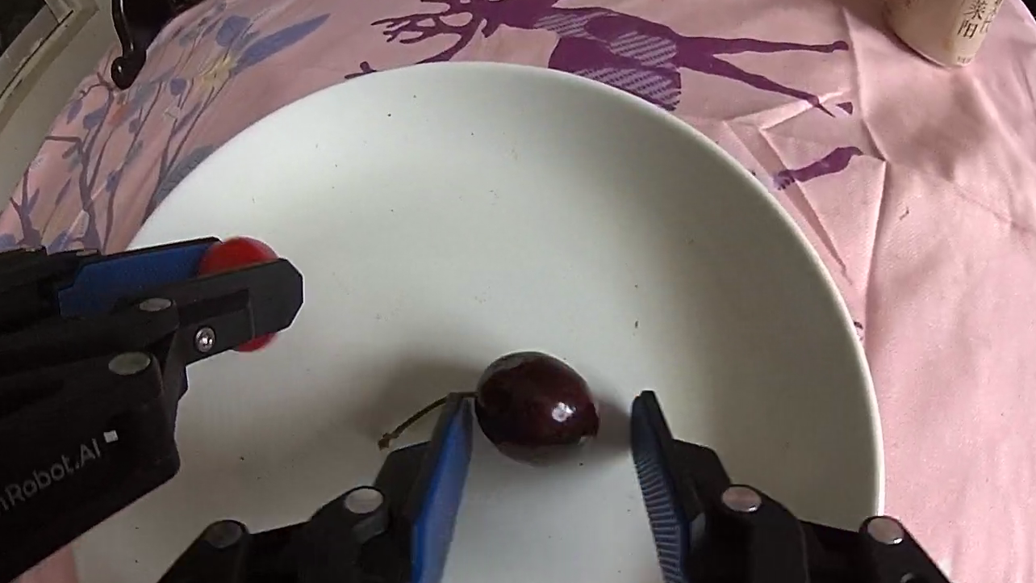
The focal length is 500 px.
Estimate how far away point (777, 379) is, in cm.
11.5
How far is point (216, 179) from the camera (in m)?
0.152
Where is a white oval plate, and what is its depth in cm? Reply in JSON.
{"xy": [461, 215], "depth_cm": 15.8}
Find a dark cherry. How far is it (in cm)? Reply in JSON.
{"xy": [532, 404], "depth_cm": 10.5}
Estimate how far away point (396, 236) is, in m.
0.159
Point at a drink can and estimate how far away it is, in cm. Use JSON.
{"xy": [931, 25], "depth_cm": 18.2}
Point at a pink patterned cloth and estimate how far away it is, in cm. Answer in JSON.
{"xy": [967, 207], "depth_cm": 14.6}
